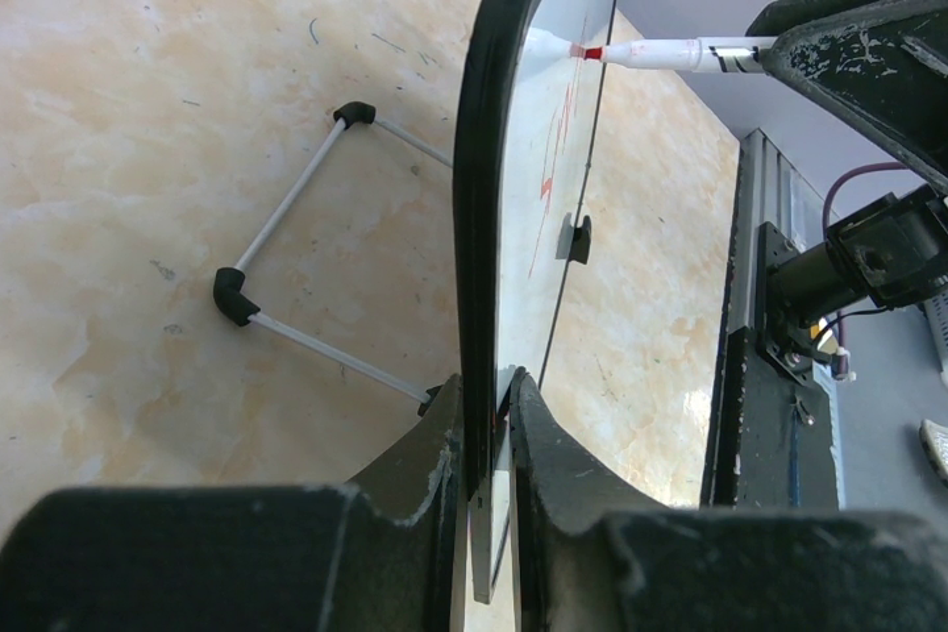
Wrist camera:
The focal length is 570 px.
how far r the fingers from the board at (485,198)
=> 8.0 cm
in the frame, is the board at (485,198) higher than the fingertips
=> yes
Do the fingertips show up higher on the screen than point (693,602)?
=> yes
